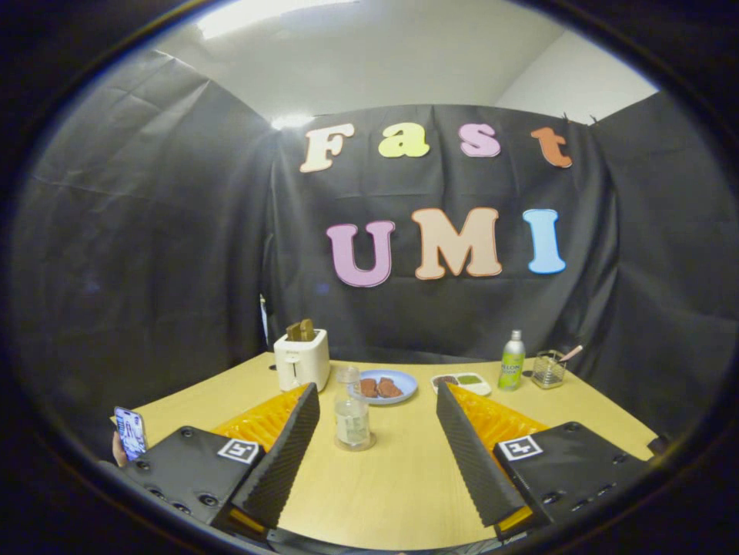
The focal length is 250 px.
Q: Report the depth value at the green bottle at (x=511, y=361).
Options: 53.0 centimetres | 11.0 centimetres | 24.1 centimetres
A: 53.0 centimetres
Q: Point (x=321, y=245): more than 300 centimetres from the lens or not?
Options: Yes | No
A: No
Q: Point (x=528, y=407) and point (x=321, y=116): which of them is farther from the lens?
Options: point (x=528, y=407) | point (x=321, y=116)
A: point (x=321, y=116)
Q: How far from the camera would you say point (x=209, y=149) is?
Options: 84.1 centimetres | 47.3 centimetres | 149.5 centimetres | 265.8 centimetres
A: 84.1 centimetres
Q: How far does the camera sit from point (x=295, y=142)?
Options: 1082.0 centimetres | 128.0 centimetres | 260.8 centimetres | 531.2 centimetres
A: 128.0 centimetres
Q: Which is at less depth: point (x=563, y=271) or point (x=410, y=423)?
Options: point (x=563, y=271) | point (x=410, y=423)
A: point (x=410, y=423)
